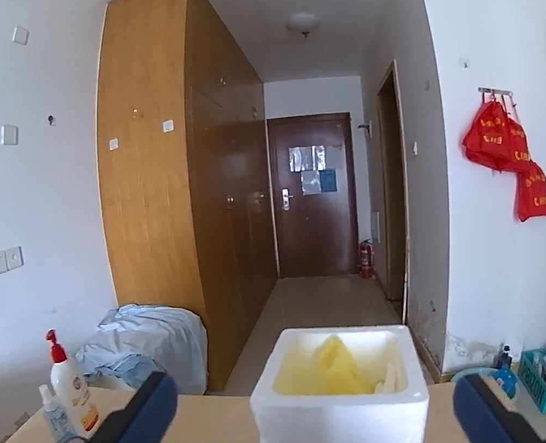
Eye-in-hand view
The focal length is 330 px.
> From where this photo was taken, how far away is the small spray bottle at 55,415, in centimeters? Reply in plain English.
The small spray bottle at 55,415 lies at roughly 37.5 cm from the camera.
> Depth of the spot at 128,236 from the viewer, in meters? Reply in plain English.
The range from the camera to the spot at 128,236 is 1.752 m.
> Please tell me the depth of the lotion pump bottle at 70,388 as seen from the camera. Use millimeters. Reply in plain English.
The lotion pump bottle at 70,388 has a depth from the camera of 419 mm.
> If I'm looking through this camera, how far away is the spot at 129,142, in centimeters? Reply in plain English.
The spot at 129,142 sits 169.8 cm from the camera.
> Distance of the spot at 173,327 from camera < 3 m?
Yes.
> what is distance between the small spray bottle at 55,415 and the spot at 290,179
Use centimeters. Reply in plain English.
A straight line from the small spray bottle at 55,415 to the spot at 290,179 would be 384.3 cm long.
